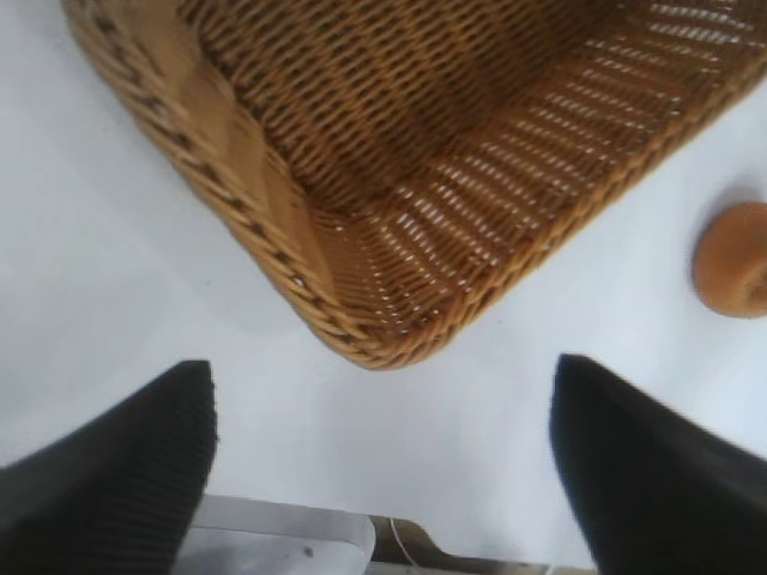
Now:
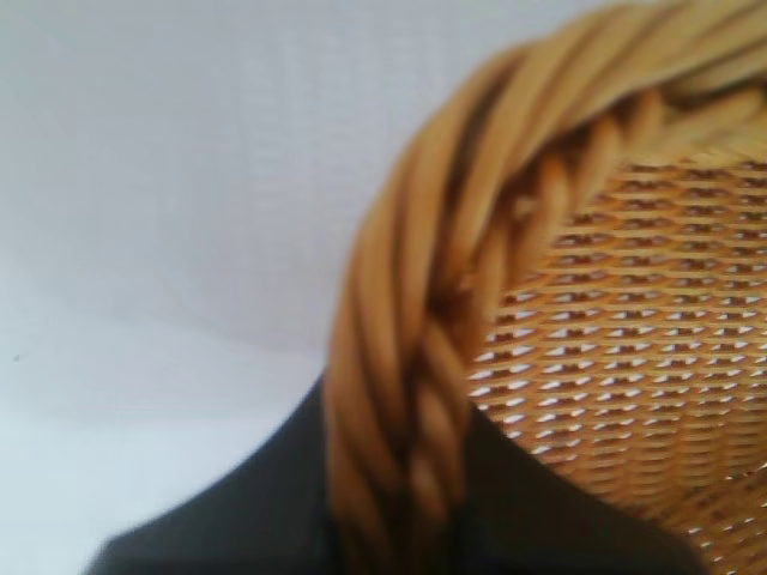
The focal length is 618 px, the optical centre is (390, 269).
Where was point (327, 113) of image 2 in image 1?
out of view
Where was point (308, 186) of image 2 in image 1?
out of view
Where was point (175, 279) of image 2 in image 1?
out of view
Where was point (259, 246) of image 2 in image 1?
out of view
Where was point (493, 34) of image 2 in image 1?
out of view
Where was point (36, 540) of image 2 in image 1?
out of view
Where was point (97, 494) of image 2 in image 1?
out of view
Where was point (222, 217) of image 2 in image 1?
out of view
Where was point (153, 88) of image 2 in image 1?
out of view
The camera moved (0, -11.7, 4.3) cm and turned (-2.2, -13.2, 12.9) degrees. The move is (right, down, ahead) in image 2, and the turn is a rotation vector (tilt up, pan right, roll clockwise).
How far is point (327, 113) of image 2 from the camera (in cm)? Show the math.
Same point in image 1: out of view, so can't triangulate
Depth by eye: about 20.3 cm
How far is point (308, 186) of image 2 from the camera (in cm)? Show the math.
Same point in image 1: out of view, so can't triangulate
Depth by eye: about 20.7 cm
